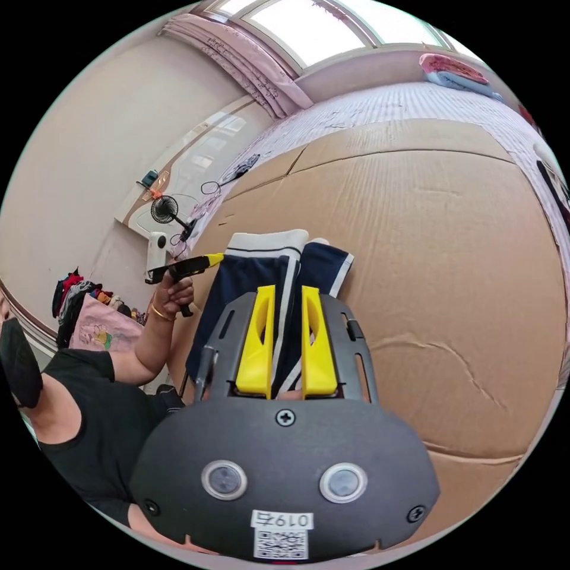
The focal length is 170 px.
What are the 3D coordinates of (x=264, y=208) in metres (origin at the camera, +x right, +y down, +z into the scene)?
(-0.083, -0.318, 0.616)

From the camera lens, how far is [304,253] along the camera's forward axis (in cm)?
31.1

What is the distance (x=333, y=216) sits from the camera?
37.5 cm

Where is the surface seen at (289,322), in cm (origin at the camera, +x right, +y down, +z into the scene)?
(0.7, 5.4, 26.6)

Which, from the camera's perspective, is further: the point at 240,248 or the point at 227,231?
the point at 227,231

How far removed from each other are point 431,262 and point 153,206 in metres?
1.801

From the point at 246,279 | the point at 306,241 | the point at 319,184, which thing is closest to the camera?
the point at 306,241

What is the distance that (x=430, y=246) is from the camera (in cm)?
21.5

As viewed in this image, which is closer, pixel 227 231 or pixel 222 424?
pixel 222 424

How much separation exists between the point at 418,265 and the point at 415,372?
6.48 inches

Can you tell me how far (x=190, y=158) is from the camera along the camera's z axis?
144.5 cm

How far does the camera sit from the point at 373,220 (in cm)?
30.4

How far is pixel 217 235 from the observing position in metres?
0.818

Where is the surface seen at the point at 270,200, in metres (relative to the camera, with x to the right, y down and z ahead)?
(-0.060, -0.353, 0.616)

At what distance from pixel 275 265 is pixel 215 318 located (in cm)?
23.7

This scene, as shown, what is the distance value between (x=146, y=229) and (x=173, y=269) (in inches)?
65.10

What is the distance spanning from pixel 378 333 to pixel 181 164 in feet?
7.737

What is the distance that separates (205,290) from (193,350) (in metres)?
0.247

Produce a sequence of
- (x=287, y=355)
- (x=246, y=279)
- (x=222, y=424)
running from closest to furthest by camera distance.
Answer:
(x=222, y=424) → (x=287, y=355) → (x=246, y=279)

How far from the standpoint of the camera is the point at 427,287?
0.199 m

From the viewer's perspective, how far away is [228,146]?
1702 millimetres

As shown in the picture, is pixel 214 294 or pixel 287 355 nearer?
pixel 287 355

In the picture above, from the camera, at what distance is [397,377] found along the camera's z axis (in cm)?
17.9
